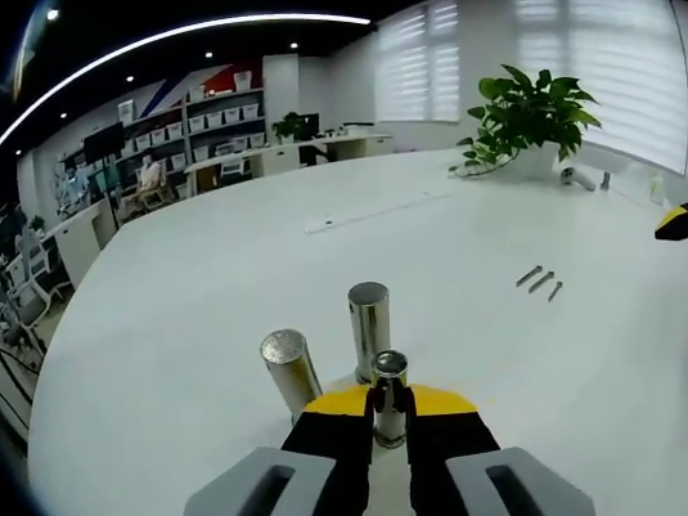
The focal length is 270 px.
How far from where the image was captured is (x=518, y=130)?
56.3 centimetres

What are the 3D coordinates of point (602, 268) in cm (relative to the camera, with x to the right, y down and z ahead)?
(31.0, 0.9, 21.8)

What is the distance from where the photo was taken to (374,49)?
339.2 cm

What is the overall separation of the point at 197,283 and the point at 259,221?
0.625 ft

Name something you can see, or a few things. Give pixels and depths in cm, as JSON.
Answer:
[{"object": "short pin", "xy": [390, 371], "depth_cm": 9.2}]

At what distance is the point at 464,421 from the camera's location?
67 millimetres

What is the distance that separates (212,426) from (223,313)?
0.12 m

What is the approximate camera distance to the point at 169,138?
3.78 m

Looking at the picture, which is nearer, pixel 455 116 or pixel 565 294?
pixel 565 294

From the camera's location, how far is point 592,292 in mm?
186

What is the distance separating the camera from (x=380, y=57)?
3.35 meters

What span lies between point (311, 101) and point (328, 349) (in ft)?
18.44

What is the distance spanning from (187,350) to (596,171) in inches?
71.45

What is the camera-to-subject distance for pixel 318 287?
0.25 metres

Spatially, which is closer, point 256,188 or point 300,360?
point 300,360

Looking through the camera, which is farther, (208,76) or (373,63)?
(208,76)

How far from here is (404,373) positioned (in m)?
0.09

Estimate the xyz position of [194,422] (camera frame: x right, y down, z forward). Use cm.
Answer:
(-10.0, 10.1, 13.1)
